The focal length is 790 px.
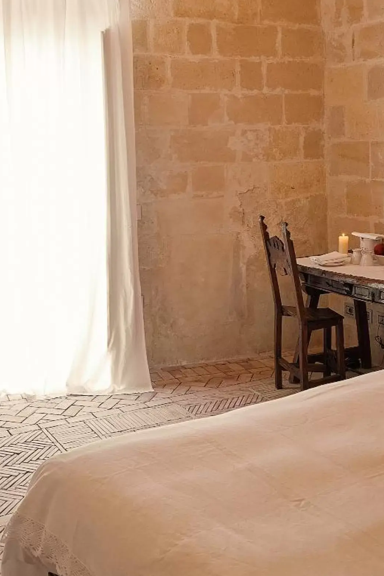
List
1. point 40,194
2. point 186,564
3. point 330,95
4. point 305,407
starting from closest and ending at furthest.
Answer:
1. point 186,564
2. point 305,407
3. point 40,194
4. point 330,95

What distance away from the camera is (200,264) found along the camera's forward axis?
5200mm

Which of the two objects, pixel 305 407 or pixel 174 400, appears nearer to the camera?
pixel 305 407

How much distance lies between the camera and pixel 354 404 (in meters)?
2.39

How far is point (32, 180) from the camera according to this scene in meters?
4.47

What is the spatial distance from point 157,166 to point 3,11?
4.42ft

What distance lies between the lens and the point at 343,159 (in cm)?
534

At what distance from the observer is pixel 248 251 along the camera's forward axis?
5346mm

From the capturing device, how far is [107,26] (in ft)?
15.0

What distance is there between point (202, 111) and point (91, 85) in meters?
0.81

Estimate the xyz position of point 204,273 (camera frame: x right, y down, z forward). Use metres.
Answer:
(0.08, -0.10, 5.23)

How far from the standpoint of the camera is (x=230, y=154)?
5186 millimetres

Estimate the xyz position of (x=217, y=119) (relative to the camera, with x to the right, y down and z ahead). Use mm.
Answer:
(169, -1104, 5108)

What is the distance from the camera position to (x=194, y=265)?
518cm

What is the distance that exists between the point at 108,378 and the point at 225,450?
2768mm

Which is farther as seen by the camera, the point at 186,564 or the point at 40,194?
the point at 40,194

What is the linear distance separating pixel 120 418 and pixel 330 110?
2568 mm

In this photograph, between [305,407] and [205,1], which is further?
[205,1]

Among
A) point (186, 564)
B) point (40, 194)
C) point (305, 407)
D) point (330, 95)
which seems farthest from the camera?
point (330, 95)

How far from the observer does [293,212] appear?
5.44 meters

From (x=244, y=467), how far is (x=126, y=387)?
9.36 feet

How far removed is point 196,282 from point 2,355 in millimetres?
1348

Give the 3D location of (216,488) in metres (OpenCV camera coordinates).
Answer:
(0.06, 0.45, 1.89)
